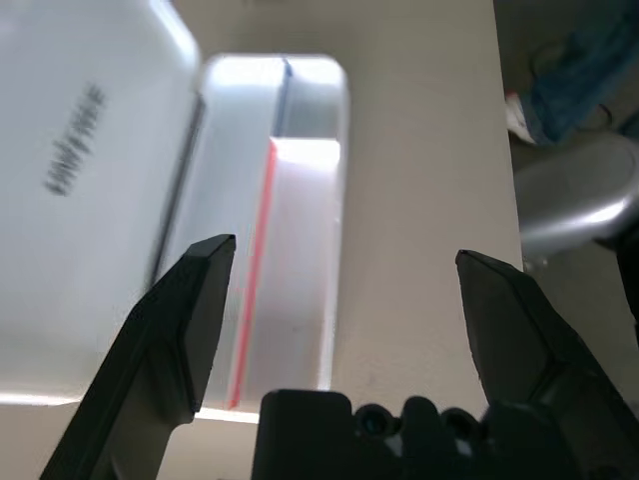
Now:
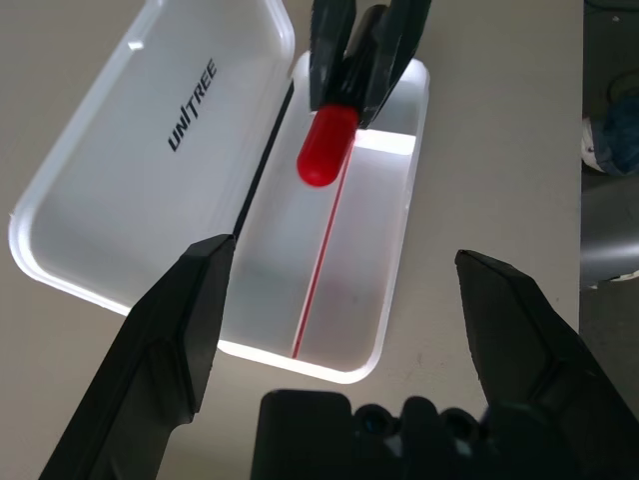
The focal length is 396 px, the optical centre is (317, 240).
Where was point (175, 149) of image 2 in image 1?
[64, 195]
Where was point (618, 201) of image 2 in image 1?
[551, 177]
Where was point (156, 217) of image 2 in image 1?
[46, 279]
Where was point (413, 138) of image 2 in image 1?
[338, 143]
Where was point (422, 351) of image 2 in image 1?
[372, 376]
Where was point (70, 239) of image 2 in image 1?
out of view
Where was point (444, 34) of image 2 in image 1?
[359, 31]
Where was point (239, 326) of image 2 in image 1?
hidden
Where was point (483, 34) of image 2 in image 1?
[398, 27]
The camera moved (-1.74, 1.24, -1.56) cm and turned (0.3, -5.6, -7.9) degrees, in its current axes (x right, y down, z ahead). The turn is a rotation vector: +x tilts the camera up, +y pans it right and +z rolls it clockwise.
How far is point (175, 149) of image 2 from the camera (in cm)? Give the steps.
Match in image 1: (64, 195)
Lens distortion: small
Corrected for the turn = (64, 195) rotated by (-0.3, 5.6, 7.9) degrees = (123, 170)
Shift in x = 123 - 175 = -52 px
Pixels from centre = 123 - 317 = -194 px
Depth = (focal length · move right - pixels from centre · move ahead) / shift = (396 · (-1.74) - (-194) · (-1.56)) / (-52) = (-689.04 - 302.64) / (-52) = -991.68 / (-52) = 19.1 cm
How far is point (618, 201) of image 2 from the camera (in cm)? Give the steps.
Match in image 1: (551, 177)
Lens distortion: small
Corrected for the turn = (551, 177) rotated by (-0.3, 5.6, 7.9) degrees = (613, 213)
Shift in y = 213 - 201 = 12 px
Pixels from centre = 213 - 240 = -27 px
Depth = (focal length · move down - pixels from centre · move ahead) / shift = (396 · 1.24 - (-27) · (-1.56)) / 12 = (491.04 - 42.12) / 12 = 448.92 / 12 = 37.4 cm
